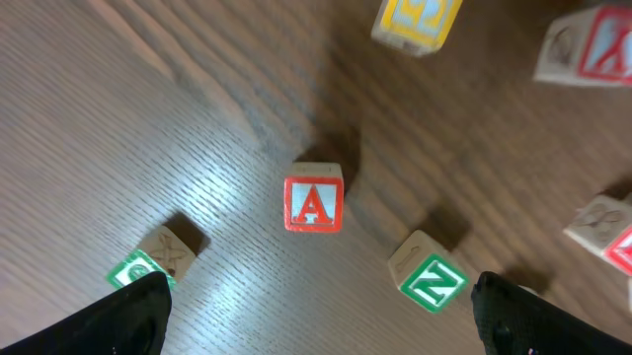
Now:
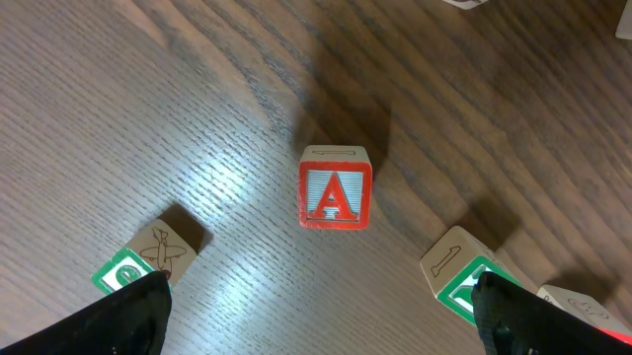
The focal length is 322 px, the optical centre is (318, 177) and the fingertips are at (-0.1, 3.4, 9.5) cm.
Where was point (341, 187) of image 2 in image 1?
[319, 197]
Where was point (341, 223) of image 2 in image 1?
[319, 227]
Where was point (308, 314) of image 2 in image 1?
[293, 309]
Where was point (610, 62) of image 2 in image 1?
[533, 98]
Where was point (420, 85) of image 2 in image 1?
[384, 114]
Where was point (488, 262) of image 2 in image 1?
[440, 259]
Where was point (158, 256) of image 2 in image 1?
[164, 257]
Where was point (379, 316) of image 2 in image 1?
[354, 309]
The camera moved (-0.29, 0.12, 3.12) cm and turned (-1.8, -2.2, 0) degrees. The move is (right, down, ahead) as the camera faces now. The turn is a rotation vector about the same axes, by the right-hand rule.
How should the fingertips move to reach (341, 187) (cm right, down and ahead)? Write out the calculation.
Match in image 1: (319, 197)
Lens distortion: small
With the camera's turn undone = (319, 197) rotated by (1.8, 2.2, 0) degrees = (331, 187)
Disparity in x = 331 - 341 = -10 px
Pixels from centre = 331 - 318 = 13 px
Depth = (focal length · move right - pixels from centre · move ahead) / disparity = (322 · (-0.29) - 13 · 3.12) / (-10) = (-93.38 - 40.56) / (-10) = -133.94 / (-10) = 13.4 cm
Right of the camera = (x - centre x) · depth / focal length = (341 - 318) · 13.4 / 322 = 1.0 cm
Down from the camera = (y - centre y) · depth / focal length = (187 - 177) · 13.4 / 322 = 0.4 cm
Offset = (right, down, depth) - fingertips = (1.0, 0.4, 13.4) - (-0.1, 3.4, 9.5) = (1.1, -3.0, 3.9) cm
Would the fingertips close on that exact spot? no
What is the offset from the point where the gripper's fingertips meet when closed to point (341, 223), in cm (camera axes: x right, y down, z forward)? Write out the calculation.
Match in image 1: (319, 227)
Lens distortion: small
With the camera's turn undone = (319, 227) rotated by (1.8, 2.2, 0) degrees = (331, 217)
Disparity in x = 331 - 341 = -10 px
Pixels from centre = 331 - 318 = 13 px
Depth = (focal length · move right - pixels from centre · move ahead) / disparity = (322 · (-0.29) - 13 · 3.12) / (-10) = (-93.38 - 40.56) / (-10) = -133.94 / (-10) = 13.4 cm
Right of the camera = (x - centre x) · depth / focal length = (341 - 318) · 13.4 / 322 = 1.0 cm
Down from the camera = (y - centre y) · depth / focal length = (223 - 177) · 13.4 / 322 = 1.9 cm
Offset = (right, down, depth) - fingertips = (1.0, 1.9, 13.4) - (-0.1, 3.4, 9.5) = (1.1, -1.5, 3.9) cm
Would the fingertips close on that exact spot? no
